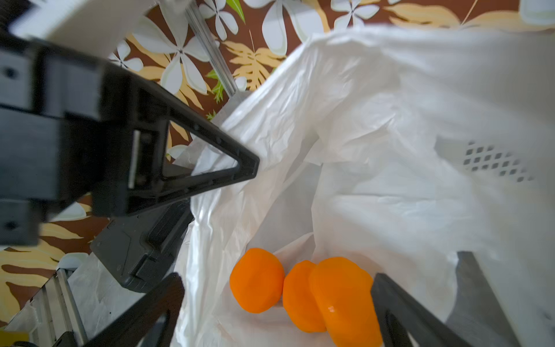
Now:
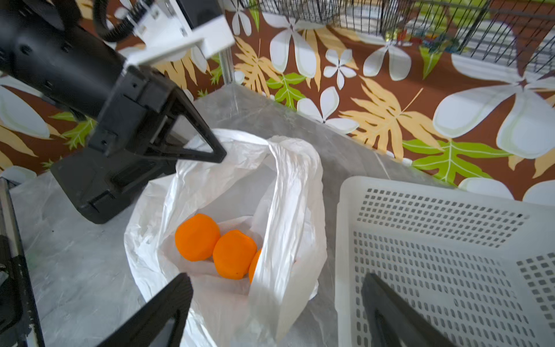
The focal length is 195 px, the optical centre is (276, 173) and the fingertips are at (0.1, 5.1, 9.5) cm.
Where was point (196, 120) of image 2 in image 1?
[192, 119]
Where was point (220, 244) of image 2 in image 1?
[288, 284]
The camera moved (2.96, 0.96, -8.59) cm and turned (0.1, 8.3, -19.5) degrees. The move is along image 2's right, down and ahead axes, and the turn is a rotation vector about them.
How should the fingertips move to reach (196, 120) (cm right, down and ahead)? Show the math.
Match in image 1: (192, 119)
Lens distortion: small, but non-square pixels can throw off triangulation
Depth by eye ~ 18.6 cm
Right of the camera ~ -7.6 cm
Down from the camera ~ -4.7 cm
From the fingertips = (right, down, depth) - fingertips = (-7.6, -4.7, 18.6) - (0.1, 5.1, 9.5) = (-7.7, -9.8, 9.1) cm
Between the fingers? no
